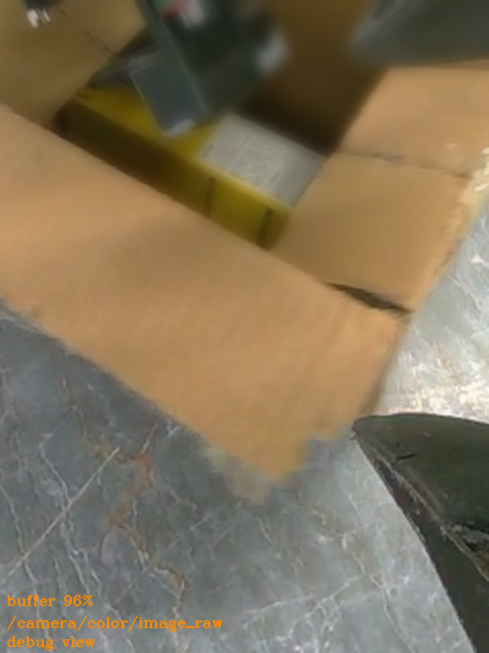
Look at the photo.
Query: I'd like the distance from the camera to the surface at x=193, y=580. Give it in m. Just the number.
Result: 0.331
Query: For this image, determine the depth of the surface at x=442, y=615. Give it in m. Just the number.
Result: 0.324
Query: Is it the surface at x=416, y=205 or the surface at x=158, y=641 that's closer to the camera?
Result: surface at x=416, y=205
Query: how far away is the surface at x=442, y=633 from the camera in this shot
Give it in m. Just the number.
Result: 0.321
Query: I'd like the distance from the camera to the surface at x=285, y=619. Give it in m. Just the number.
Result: 0.324
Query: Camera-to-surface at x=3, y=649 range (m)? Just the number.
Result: 0.322
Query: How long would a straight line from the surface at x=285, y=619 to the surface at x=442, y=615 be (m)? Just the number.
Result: 0.061
